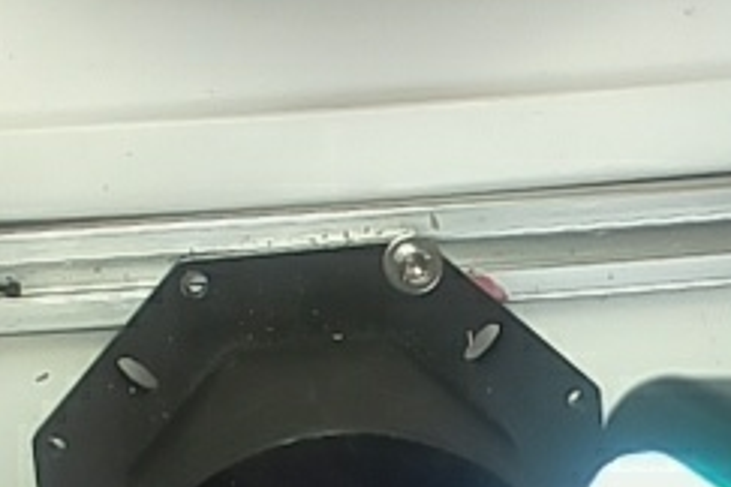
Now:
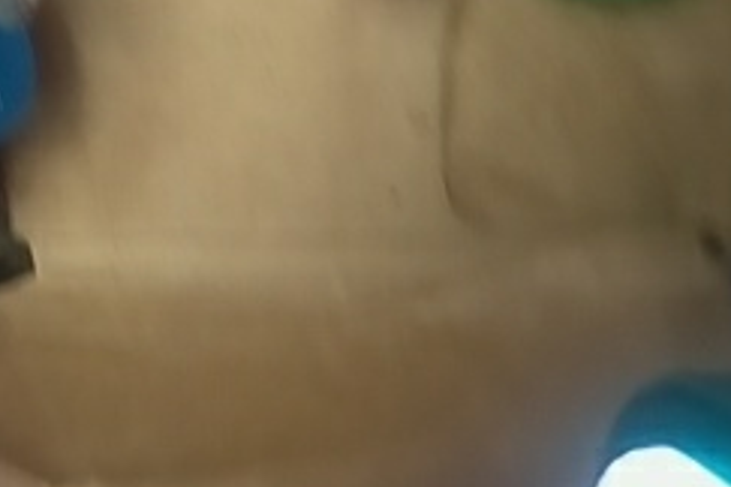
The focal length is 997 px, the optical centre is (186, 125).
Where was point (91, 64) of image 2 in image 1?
out of view
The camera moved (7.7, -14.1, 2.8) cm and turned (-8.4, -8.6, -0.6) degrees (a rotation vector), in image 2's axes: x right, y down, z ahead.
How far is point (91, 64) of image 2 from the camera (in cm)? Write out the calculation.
Match in image 1: out of view, so can't triangulate
Depth by eye ≈ 21.3 cm
